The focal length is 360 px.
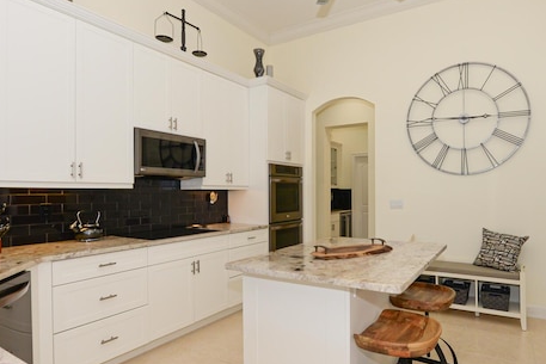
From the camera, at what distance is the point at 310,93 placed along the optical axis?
4813mm

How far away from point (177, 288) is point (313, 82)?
3082 mm

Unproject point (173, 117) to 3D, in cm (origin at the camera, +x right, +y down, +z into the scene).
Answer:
(-87, -57, 338)

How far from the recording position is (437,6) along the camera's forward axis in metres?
3.89

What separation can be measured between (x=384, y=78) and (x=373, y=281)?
10.9 ft

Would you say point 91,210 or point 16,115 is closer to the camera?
point 16,115

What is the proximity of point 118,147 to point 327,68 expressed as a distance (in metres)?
2.82

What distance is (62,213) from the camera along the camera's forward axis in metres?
2.92

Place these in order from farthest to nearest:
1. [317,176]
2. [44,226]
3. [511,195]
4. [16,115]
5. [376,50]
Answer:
[317,176] > [376,50] > [511,195] > [44,226] > [16,115]

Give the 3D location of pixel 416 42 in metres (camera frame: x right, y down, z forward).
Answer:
(1.61, -1.55, 3.99)

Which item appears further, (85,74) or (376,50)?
(376,50)

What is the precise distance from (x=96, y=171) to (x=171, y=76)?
1.11 metres

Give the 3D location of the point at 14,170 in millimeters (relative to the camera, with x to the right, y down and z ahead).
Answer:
(-1544, -64, 2352)

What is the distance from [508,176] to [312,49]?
2829mm

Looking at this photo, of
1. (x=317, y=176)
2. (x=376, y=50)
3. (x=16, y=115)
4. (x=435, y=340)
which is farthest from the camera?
(x=317, y=176)

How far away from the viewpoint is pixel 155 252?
9.52ft

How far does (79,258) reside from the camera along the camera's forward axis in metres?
2.44

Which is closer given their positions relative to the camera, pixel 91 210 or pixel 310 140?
pixel 91 210

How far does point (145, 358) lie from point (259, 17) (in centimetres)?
392

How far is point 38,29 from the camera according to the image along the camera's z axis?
8.18 ft

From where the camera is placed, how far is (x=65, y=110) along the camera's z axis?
2602 millimetres

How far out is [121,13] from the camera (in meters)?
3.43

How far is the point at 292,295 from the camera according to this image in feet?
5.81
